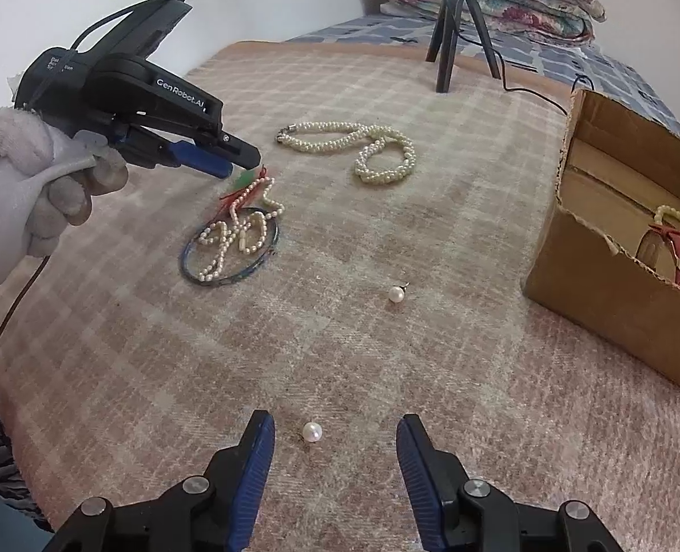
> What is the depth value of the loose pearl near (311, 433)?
14.2cm.
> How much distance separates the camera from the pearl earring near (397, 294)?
18.6cm.
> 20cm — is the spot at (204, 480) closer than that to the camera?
Yes.
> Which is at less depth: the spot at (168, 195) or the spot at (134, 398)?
The spot at (134, 398).
